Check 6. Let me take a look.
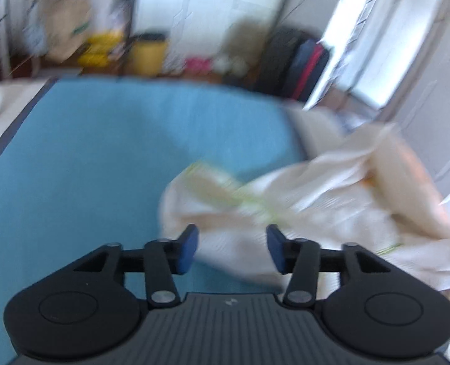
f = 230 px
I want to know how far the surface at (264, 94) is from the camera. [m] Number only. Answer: 1.2
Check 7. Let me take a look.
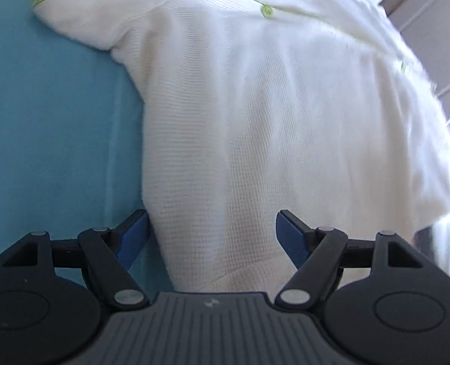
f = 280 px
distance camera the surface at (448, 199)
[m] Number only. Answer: 0.4
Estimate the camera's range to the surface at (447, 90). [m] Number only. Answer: 1.2
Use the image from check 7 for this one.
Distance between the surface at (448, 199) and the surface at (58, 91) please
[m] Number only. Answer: 0.5
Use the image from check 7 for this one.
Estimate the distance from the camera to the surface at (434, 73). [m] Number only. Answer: 1.2
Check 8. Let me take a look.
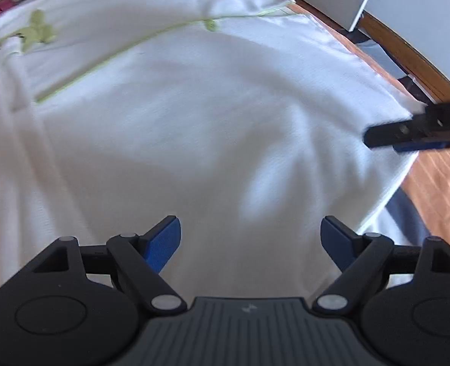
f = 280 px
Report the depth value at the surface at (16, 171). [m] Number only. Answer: 0.2
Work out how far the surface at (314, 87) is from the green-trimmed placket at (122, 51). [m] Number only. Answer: 0.2
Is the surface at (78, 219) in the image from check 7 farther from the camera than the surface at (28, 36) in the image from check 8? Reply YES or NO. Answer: NO.
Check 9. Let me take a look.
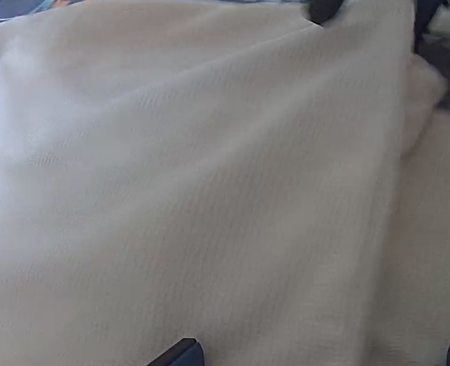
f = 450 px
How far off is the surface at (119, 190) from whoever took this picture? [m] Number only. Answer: 0.2
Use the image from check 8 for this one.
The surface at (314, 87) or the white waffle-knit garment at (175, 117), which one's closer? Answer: white waffle-knit garment at (175, 117)
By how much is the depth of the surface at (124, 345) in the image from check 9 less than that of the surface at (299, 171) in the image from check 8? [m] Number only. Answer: 0.1
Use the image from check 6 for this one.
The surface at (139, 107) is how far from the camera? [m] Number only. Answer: 0.4
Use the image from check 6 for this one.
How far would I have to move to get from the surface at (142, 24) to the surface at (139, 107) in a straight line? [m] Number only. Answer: 1.3
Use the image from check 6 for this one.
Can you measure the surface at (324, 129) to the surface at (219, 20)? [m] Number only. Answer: 1.4
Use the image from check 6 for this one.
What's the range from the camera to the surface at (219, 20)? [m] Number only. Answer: 1.4
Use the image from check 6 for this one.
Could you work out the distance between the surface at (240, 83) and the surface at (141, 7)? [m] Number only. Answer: 0.9
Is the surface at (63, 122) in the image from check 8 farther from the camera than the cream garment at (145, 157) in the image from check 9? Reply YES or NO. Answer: YES.
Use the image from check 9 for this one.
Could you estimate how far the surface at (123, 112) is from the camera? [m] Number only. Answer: 0.2
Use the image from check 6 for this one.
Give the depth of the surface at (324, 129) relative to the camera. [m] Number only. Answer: 0.5
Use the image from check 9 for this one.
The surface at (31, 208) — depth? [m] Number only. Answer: 0.2
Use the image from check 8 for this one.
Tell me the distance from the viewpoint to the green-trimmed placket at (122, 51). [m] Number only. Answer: 0.3
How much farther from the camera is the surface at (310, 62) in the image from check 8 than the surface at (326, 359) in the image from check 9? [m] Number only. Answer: 0.2
